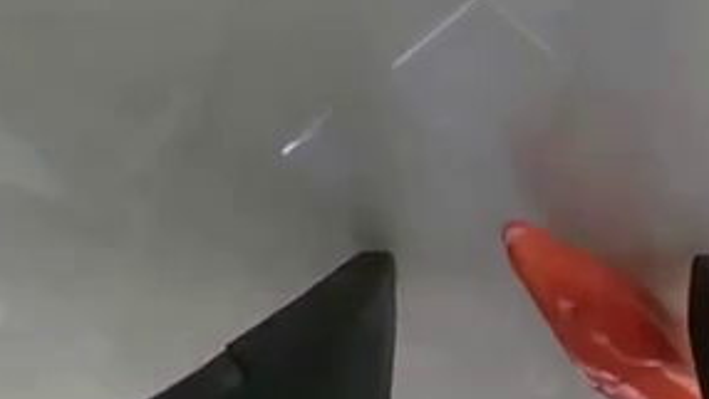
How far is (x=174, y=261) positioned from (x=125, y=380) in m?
0.033

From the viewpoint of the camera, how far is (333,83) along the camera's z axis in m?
0.081

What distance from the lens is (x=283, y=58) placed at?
0.259ft

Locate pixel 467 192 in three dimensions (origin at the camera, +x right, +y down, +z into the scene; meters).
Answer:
(0.013, -0.001, 0.092)

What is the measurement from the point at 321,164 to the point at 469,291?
0.030 m

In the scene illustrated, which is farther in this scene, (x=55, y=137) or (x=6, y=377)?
(x=6, y=377)

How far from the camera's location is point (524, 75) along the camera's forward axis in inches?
3.08

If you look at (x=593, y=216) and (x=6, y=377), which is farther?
(x=6, y=377)

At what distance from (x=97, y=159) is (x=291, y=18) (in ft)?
0.099

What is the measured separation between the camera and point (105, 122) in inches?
3.44

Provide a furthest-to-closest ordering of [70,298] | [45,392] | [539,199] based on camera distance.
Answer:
1. [45,392]
2. [70,298]
3. [539,199]

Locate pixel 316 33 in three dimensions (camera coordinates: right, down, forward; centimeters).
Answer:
(-0.3, -1.6, 7.6)

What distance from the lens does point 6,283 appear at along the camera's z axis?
0.366 ft

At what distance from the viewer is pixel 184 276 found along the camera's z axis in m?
0.108

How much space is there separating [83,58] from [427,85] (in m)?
0.033

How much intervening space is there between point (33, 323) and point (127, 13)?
58 millimetres

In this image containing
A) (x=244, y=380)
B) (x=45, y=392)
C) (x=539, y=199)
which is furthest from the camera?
(x=45, y=392)

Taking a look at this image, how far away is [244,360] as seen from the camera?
7.5 centimetres

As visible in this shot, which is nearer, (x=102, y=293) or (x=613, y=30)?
(x=613, y=30)

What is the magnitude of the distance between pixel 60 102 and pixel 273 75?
0.022 m

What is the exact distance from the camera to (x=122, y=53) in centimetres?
8.0

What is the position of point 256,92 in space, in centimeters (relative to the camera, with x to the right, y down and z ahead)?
(-1.0, -1.1, 8.3)

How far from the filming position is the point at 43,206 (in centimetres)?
9.9
